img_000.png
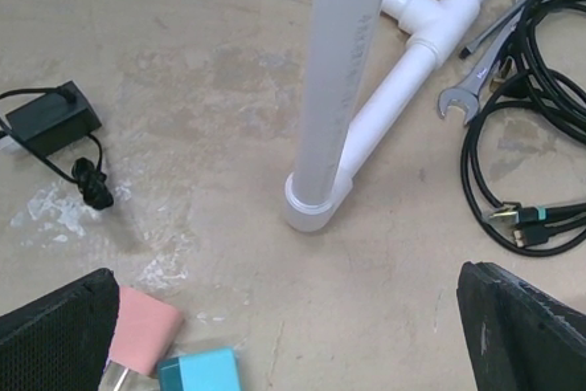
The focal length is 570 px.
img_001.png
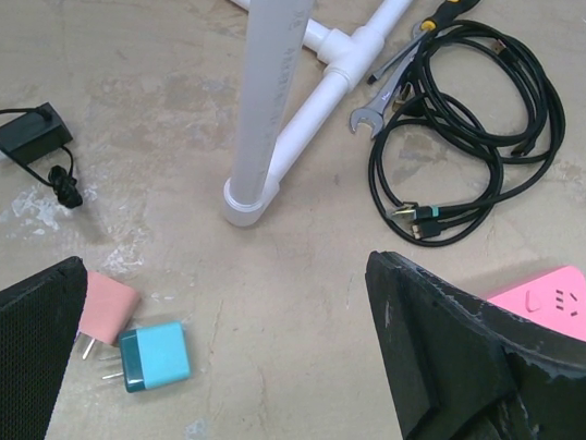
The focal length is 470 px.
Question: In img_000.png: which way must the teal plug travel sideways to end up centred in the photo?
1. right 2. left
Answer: 1

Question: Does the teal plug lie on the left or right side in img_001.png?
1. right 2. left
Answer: 2

